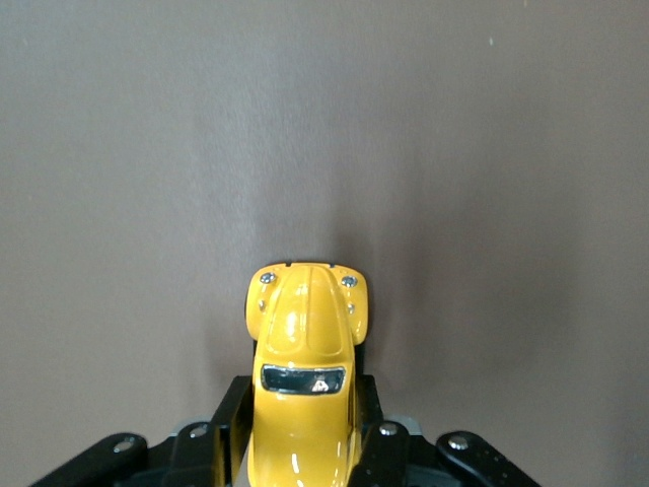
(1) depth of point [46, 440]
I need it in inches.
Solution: 6.8 in.
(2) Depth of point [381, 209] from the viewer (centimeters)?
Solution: 15.9 cm.
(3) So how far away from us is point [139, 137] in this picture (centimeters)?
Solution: 15.8 cm.
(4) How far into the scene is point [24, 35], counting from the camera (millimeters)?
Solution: 154 mm.
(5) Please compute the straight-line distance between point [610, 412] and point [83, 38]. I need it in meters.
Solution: 0.266 m.
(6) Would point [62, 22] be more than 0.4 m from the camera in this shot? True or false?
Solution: False.
